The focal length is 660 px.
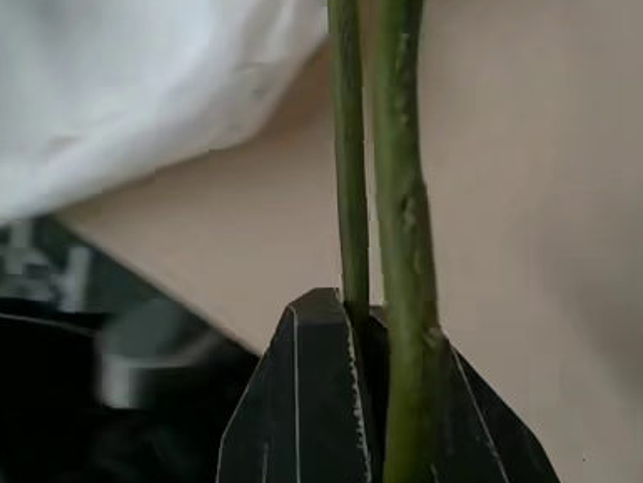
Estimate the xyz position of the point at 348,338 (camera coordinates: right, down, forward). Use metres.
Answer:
(0.003, 0.011, 0.074)

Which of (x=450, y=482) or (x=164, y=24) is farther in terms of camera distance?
(x=164, y=24)

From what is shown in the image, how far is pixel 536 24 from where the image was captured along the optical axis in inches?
5.72

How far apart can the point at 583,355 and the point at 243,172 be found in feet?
0.366

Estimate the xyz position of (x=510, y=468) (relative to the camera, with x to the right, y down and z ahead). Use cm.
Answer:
(1.7, 2.1, 6.0)

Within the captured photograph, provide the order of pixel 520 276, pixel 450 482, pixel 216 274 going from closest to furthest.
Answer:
pixel 450 482 → pixel 520 276 → pixel 216 274

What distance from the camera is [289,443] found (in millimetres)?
61

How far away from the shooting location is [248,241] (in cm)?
20.3

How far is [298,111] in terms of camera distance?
0.189m

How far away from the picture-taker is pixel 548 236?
0.145 metres

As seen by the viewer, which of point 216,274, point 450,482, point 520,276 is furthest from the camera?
point 216,274

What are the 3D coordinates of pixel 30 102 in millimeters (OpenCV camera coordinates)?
(-129, -62, 292)

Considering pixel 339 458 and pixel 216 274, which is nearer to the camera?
pixel 339 458

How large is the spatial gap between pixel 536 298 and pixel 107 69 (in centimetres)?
18.6

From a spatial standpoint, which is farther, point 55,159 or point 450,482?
point 55,159

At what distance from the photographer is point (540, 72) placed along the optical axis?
14.5 cm

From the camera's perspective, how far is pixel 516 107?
14.9cm

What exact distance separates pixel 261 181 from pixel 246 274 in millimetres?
29

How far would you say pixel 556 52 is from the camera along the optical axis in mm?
143

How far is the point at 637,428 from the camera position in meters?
0.133

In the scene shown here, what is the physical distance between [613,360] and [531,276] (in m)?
0.024

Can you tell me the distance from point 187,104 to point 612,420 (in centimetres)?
15.4
